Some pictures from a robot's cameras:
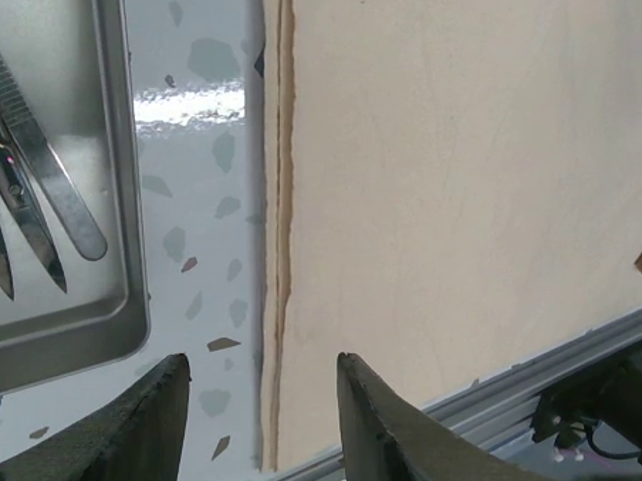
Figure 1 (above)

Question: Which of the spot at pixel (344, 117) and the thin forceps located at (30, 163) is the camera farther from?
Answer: The spot at pixel (344, 117).

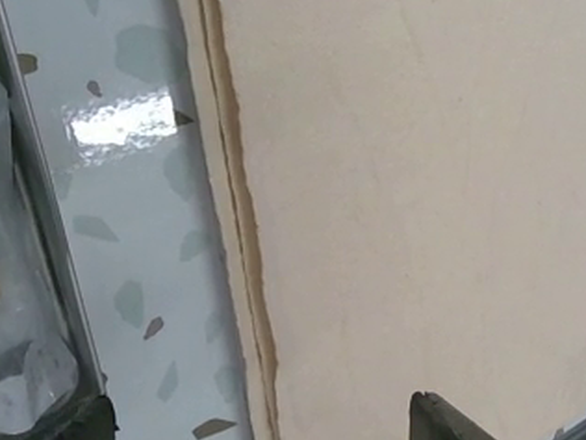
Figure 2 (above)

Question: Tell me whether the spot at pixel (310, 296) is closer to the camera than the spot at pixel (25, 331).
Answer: No.

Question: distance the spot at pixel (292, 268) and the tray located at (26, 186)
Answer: Roughly 94 mm.

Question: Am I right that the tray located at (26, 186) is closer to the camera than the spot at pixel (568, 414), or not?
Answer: Yes.

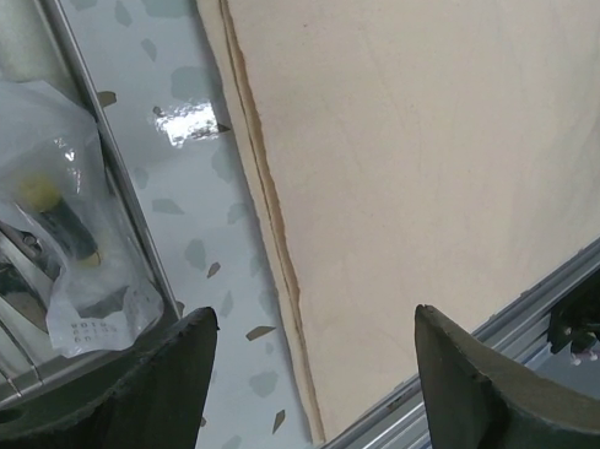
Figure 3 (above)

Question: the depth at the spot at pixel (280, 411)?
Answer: Roughly 304 mm.

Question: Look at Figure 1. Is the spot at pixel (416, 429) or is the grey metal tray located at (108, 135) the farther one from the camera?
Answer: The grey metal tray located at (108, 135).

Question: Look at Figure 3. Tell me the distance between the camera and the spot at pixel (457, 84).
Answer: Roughly 276 mm.

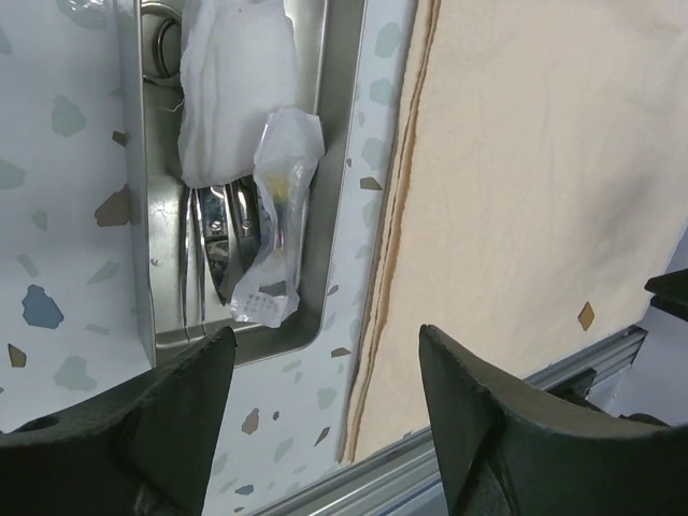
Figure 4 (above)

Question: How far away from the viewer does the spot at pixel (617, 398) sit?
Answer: Roughly 815 mm.

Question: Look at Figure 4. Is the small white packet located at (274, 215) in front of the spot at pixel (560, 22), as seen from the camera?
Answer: Yes.

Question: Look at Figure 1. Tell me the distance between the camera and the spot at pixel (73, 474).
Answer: Roughly 70 mm.

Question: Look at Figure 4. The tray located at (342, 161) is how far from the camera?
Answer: Roughly 197 mm.

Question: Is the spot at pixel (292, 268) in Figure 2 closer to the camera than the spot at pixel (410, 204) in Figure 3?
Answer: Yes.

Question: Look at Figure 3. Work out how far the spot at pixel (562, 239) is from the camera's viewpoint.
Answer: Roughly 433 mm.

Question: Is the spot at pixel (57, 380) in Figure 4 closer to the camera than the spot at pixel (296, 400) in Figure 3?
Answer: Yes.

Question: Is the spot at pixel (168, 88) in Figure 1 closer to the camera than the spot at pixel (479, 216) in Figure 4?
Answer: Yes.

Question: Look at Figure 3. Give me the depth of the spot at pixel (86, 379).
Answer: Roughly 94 mm.

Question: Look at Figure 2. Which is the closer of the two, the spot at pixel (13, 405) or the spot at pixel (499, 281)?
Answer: The spot at pixel (13, 405).

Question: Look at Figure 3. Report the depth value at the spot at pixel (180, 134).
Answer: Roughly 204 mm.

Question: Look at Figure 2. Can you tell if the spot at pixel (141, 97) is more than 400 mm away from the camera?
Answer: No.

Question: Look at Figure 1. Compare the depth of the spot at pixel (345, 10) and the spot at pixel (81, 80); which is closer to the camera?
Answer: The spot at pixel (81, 80).

